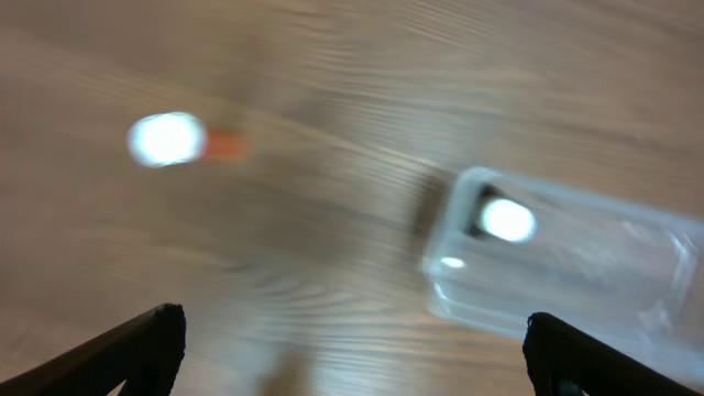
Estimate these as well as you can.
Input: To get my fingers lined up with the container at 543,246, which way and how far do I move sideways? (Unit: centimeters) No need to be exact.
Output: Right 21 cm.
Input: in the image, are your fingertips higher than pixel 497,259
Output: No.
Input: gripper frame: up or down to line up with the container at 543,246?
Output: Down.
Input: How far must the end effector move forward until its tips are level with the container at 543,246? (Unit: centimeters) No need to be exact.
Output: 26 cm.
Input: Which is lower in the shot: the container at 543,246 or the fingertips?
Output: The fingertips.
